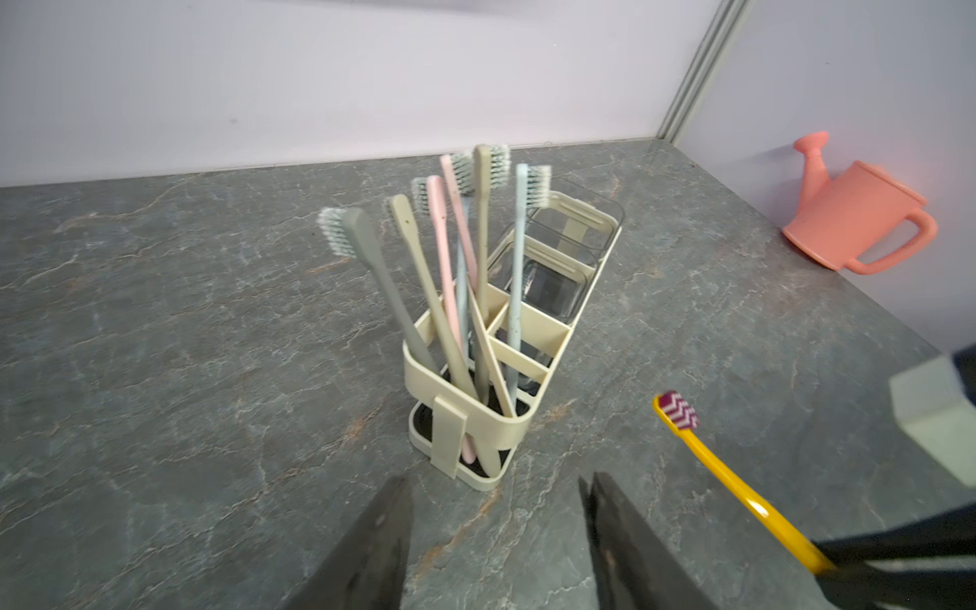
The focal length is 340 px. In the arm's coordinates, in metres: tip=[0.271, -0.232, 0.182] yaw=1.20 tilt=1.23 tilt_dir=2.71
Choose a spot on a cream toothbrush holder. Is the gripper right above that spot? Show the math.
Cream toothbrush holder: pixel (449, 416)
Where the gripper would land: (446, 579)
Gap right in the picture ≈ -0.010 m
Gap up in the picture ≈ 0.057 m
Picture right, in the arm's axes = (cos(yaw), sin(yaw)) = (cos(1.20), sin(1.20)) = (0.362, 0.932)
Picture up, in the arm's axes = (-sin(yaw), cos(yaw)) = (-0.932, 0.362)
Move = gap right * picture right + gap up * picture up = -0.010 * (0.362, 0.932) + 0.057 * (-0.932, 0.362) = (-0.057, 0.011) m
Target = tip + move = (0.271, -0.232) + (-0.057, 0.011) = (0.214, -0.221) m
Distance to move = sqrt((-0.057)^2 + 0.011^2) = 0.058 m
Lined up (within 0.02 m)? 0.058 >= 0.02, so no
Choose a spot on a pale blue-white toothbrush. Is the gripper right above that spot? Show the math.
Pale blue-white toothbrush: pixel (534, 179)
Where the gripper would land: (446, 579)
Gap right in the picture ≈ 0.016 m
Gap up in the picture ≈ 0.122 m
Picture right, in the arm's axes = (cos(yaw), sin(yaw)) = (cos(1.20), sin(1.20)) = (0.362, 0.932)
Picture up, in the arm's axes = (-sin(yaw), cos(yaw)) = (-0.932, 0.362)
Move = gap right * picture right + gap up * picture up = 0.016 * (0.362, 0.932) + 0.122 * (-0.932, 0.362) = (-0.108, 0.059) m
Target = tip + move = (0.271, -0.232) + (-0.108, 0.059) = (0.163, -0.173) m
Distance to move = sqrt((-0.108)^2 + 0.059^2) = 0.123 m
Lined up (within 0.02 m)? 0.123 >= 0.02, so no
